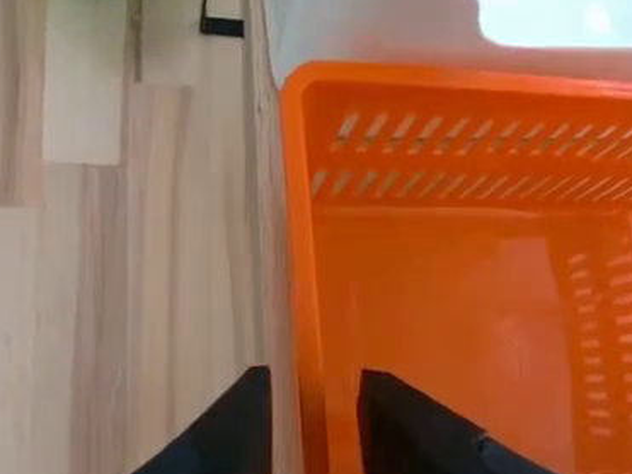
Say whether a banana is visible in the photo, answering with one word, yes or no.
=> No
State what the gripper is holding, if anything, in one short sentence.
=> The gripper is not holding anything.
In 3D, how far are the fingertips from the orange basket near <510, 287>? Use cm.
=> 11.6 cm
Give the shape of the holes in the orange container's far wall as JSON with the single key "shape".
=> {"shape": "slanted elongated slots"}
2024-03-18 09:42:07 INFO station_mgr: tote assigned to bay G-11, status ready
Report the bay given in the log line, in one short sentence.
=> The tote was assigned to bay G-11.
